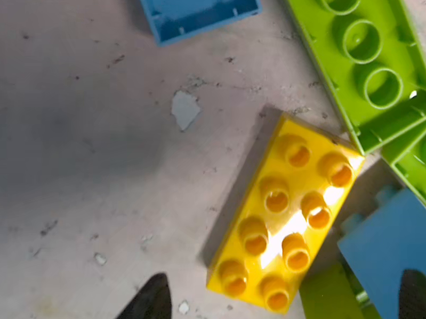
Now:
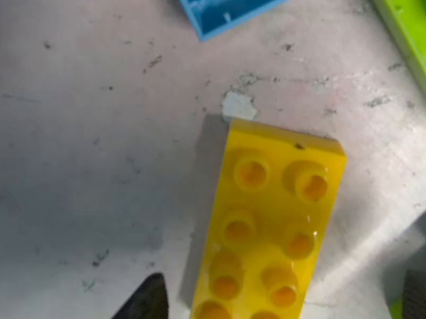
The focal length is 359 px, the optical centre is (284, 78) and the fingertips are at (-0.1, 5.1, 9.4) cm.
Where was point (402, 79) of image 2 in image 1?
[318, 94]
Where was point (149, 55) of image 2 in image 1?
[114, 53]
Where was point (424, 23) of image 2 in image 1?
[334, 52]
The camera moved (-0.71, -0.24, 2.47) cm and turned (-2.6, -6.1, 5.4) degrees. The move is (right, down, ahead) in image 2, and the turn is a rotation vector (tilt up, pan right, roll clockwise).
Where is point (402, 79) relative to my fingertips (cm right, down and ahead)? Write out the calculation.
Same point in image 1: (318, 94)
Lens distortion: small
Without the rotation = (318, 94) rotated by (2.6, 6.1, -5.4) degrees = (358, 73)
Disparity in x = 358 - 402 = -44 px
Pixels from centre = 358 - 284 = 74 px
Depth = (focal length * move right - pixels from centre * move ahead) / disparity = (359 * (-0.71) - 74 * 2.47) / (-44) = (-254.89 - 182.78) / (-44) = -437.67 / (-44) = 9.9 cm
Right of the camera = (x - centre x) * depth / focal length = (402 - 284) * 9.9 / 359 = 3.3 cm
Down from the camera = (y - centre y) * depth / focal length = (79 - 78) * 9.9 / 359 = 0.0 cm
From the fingertips = (right, down, depth) - fingertips = (3.3, 0.0, 9.9) - (-0.1, 5.1, 9.4) = (3.4, -5.1, 0.5) cm
Would closing now pinch that exact spot? no
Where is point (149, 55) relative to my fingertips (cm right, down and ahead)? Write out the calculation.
Same point in image 1: (114, 53)
Lens distortion: small
Without the rotation = (114, 53) rotated by (2.6, 6.1, -5.4) degrees = (156, 52)
Disparity in x = 156 - 149 = 7 px, too small to triangulate
Estimated depth ~ 9.3 cm
Right of the camera = (x - centre x) * depth / focal length = (149 - 284) * 9.3 / 359 = -3.5 cm
Down from the camera = (y - centre y) * depth / focal length = (55 - 78) * 9.3 / 359 = -0.6 cm
From the fingertips = (right, down, depth) - fingertips = (-3.5, -0.6, 9.3) - (-0.1, 5.1, 9.4) = (-3.4, -5.7, -0.1) cm
Would closing now pinch that exact spot? no
